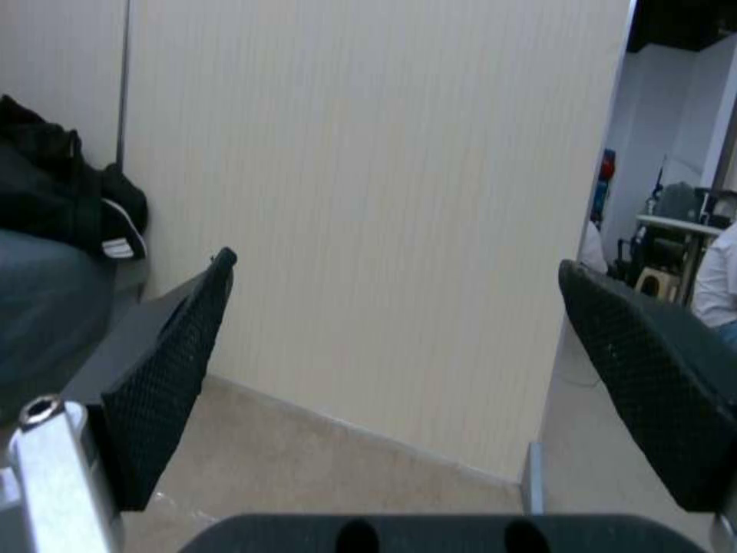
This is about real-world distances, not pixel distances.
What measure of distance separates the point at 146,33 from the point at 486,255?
1.06 metres

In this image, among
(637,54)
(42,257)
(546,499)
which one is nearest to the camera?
(42,257)

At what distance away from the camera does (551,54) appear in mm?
914

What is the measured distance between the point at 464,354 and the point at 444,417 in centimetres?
14.8

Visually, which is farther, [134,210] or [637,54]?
[637,54]

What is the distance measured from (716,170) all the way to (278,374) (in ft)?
19.35

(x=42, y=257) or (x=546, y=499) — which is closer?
(x=42, y=257)

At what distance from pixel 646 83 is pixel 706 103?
735mm

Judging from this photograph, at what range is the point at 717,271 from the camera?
204.5 cm

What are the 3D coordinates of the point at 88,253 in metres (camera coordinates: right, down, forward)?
(-0.691, -0.044, 0.914)

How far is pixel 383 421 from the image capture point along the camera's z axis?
1.09m

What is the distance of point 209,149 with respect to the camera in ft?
3.52

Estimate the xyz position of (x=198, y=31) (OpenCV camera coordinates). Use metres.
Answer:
(-0.478, -0.511, 1.037)

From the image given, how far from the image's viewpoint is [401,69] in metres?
0.97

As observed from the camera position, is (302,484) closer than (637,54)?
Yes

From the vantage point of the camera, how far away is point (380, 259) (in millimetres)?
1038

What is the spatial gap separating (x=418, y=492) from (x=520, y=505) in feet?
0.93

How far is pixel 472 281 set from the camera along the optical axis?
1.01 metres

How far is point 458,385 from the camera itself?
1047 mm

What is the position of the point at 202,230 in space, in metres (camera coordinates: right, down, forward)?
(-0.496, -0.105, 1.107)

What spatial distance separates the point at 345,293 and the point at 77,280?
2.124ft

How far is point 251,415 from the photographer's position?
3.438ft

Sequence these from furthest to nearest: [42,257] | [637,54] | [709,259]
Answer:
[637,54] → [709,259] → [42,257]
